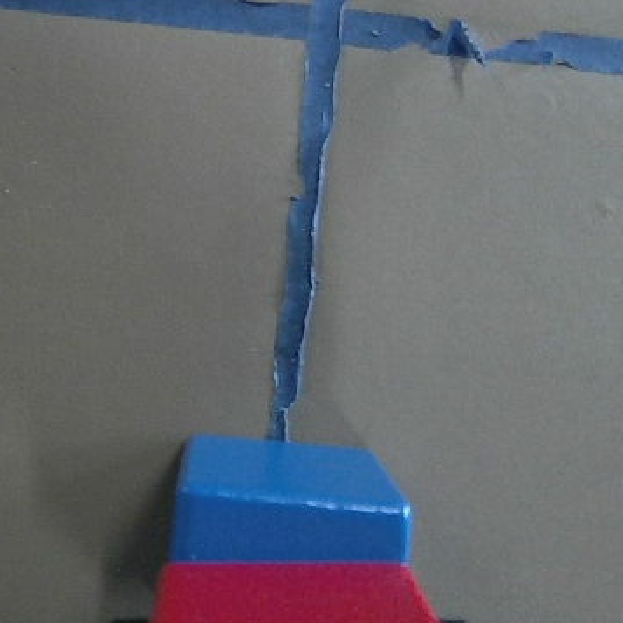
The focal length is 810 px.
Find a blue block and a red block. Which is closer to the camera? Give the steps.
Blue block: at (257, 499), depth: about 16.9 cm
Red block: at (210, 601), depth: about 14.7 cm
Compare the depths: 14.7 < 16.9
Closer to the camera: red block
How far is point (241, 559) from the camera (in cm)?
16.8
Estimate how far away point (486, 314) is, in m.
0.221
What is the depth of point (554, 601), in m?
0.218
